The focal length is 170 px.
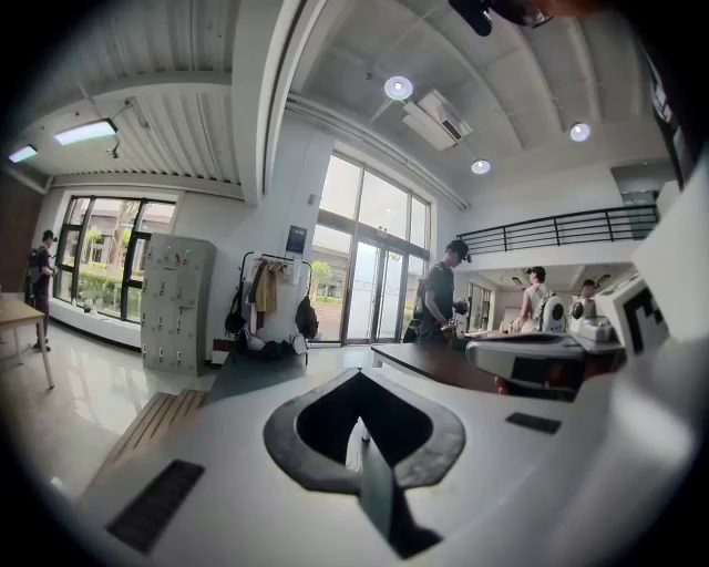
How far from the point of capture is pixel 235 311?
2.070m

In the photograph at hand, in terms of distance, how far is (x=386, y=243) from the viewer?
4137 mm

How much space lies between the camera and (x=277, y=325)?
2.540 m

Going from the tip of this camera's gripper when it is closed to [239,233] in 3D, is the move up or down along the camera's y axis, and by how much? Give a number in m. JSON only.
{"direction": "up", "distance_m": 0.890}

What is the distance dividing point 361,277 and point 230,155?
3247mm

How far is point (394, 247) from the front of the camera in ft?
14.061

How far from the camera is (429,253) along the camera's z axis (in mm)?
4954

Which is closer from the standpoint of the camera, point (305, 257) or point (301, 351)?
point (301, 351)

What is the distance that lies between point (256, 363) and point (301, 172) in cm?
342.0

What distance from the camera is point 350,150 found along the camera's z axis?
345.6 centimetres

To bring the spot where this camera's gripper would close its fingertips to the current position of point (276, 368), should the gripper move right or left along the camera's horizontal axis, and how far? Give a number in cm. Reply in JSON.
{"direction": "left", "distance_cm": 114.1}

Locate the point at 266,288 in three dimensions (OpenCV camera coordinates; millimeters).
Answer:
(-1315, 57, 2170)

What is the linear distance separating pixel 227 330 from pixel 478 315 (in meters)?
8.752

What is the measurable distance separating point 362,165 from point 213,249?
12.802ft

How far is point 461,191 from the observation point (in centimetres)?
533.9

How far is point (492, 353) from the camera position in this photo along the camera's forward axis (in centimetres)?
12.3

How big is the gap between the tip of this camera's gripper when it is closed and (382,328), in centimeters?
414.6

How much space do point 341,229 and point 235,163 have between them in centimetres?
231.5

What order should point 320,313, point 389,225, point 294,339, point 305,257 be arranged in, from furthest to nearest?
1. point 389,225
2. point 320,313
3. point 305,257
4. point 294,339

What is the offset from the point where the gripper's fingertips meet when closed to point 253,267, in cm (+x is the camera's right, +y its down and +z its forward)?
(-151.4, -29.4, 200.7)

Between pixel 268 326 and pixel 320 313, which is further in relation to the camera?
pixel 320 313

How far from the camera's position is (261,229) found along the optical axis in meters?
2.492

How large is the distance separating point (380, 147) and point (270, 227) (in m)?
3.281

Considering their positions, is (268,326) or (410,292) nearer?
(268,326)

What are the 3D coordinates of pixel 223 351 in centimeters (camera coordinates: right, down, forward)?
(-211.8, 104.3, 206.1)

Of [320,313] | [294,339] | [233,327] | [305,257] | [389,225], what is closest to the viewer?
[233,327]

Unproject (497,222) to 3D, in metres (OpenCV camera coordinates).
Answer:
(4.429, -2.013, 4.291)
